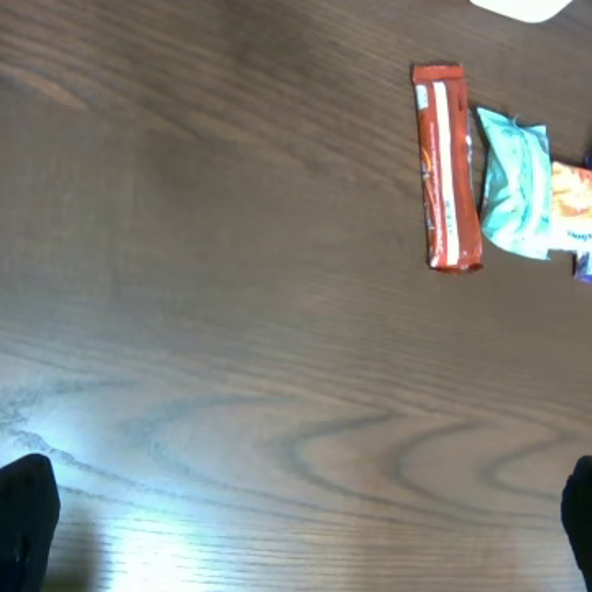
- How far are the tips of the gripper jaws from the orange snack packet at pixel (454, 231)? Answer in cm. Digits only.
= 38.4
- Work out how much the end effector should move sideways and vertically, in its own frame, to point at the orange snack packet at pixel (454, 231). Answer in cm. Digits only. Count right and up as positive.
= [12.4, -7.5]
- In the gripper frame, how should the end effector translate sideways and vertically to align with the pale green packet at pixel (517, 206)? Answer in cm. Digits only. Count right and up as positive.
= [17.9, -5.7]
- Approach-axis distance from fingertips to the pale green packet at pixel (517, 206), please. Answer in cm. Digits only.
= 37.0
